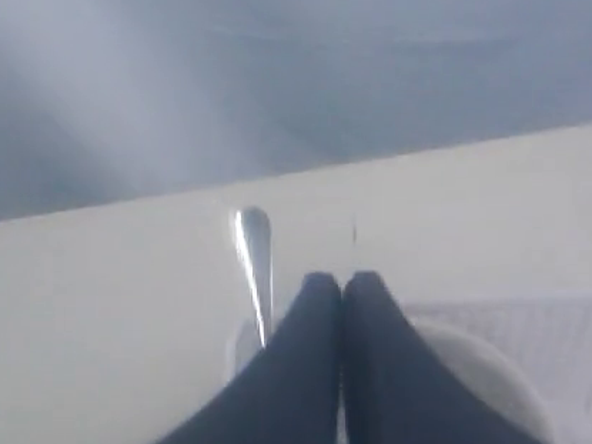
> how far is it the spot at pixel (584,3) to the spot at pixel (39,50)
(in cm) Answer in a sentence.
The distance is about 63.4 cm.
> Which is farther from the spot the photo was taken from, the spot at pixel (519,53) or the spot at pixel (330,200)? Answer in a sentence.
The spot at pixel (519,53) is farther.
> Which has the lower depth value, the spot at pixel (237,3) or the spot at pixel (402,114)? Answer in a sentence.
The spot at pixel (237,3) is nearer the lens.
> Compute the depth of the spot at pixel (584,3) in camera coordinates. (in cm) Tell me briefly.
Close to 82.4 cm.
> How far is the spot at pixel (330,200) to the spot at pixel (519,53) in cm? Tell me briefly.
Around 46.2 cm.
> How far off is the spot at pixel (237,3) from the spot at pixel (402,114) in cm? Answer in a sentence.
They're about 27.9 cm apart.
